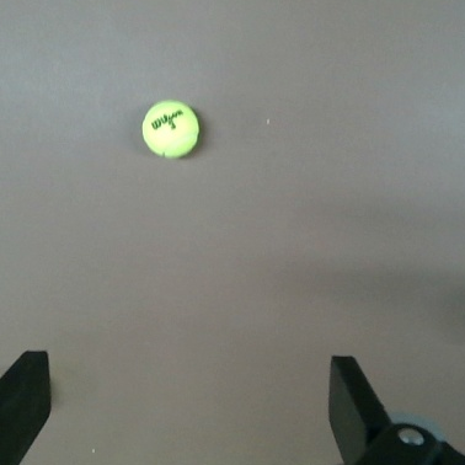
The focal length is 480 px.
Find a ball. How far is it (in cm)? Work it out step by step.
Pixel: (171, 128)
Opposite edges: (170, 101), (170, 158)
Span in pixels = 158 - 101 = 57 px
Physical span ≈ 6.7 cm
Distance from the camera = focal length * physical span / span in pixels = 480 * 6.7 / 57 = 56.4 cm
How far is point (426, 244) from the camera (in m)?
0.631
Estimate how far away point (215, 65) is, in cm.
61.1
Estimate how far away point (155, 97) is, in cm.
62.0
